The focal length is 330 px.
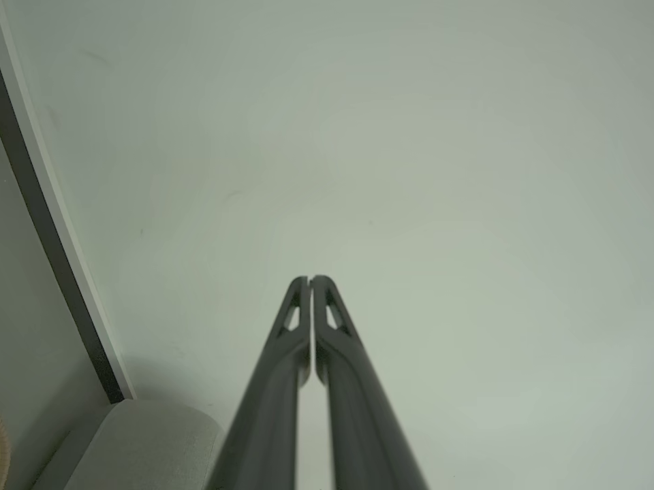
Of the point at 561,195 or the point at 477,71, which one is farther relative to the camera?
the point at 561,195

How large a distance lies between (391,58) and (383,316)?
18.45 inches

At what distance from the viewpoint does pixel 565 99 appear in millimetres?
526

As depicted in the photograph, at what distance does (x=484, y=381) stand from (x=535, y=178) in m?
0.487

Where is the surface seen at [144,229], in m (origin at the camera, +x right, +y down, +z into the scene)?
(-0.334, -0.030, 0.588)

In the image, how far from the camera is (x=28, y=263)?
0.551 metres

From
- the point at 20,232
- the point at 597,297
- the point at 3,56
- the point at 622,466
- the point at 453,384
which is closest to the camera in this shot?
the point at 3,56

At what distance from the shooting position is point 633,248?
0.644 metres

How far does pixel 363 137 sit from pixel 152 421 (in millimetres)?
662

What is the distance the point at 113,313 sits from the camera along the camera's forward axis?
0.671 meters

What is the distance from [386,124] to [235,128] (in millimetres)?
236

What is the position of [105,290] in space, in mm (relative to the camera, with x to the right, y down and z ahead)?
(-454, 94, 645)

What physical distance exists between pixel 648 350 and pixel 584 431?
0.303 meters

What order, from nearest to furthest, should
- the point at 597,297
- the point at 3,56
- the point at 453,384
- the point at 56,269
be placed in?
the point at 3,56
the point at 56,269
the point at 597,297
the point at 453,384

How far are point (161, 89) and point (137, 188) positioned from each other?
17.1cm

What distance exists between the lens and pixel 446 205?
597mm

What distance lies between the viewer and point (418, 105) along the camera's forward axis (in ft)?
1.716

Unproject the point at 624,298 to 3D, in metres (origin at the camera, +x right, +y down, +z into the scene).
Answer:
(0.606, 0.109, 0.695)

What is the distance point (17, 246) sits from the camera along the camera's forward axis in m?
0.528

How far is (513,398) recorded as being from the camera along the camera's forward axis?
2.719 feet

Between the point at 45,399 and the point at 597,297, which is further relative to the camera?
the point at 597,297

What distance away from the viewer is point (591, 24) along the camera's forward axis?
1.585ft

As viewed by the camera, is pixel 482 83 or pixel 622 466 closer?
pixel 482 83
